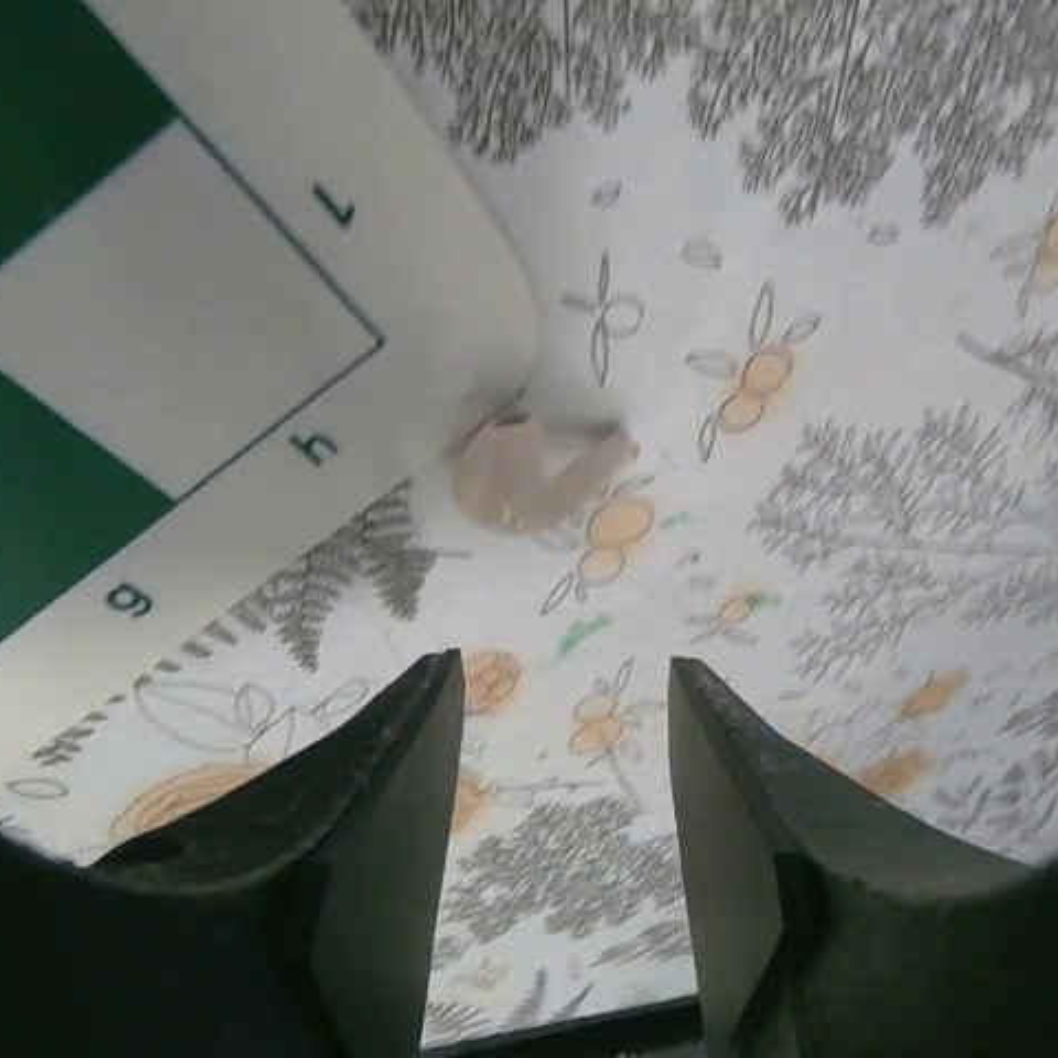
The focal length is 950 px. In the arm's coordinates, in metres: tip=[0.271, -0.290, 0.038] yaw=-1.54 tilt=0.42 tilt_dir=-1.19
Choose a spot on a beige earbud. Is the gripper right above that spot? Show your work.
Beige earbud: at (510, 497)
Going straight down, the gripper lands at: (503, 557)
Gap right in the image: about 0.001 m
Gap up in the image: about 0.014 m
Image right, in the arm's axes = (cos(yaw), sin(yaw)) = (cos(-1.54), sin(-1.54)) = (0.031, -1.000)
Image up, in the arm's axes = (-sin(yaw), cos(yaw)) = (1.000, 0.031)
Move = gap right * image right + gap up * image up = 0.001 * (0.031, -1.000) + 0.014 * (1.000, 0.031) = (0.014, -0.001) m
New position = tip + move = (0.271, -0.290) + (0.014, -0.001) = (0.285, -0.291) m
Length of the move = sqrt(0.014^2 + (-0.001)^2) = 0.014 m
Lined up (within 0.02 m)? 0.014 < 0.02, so yes
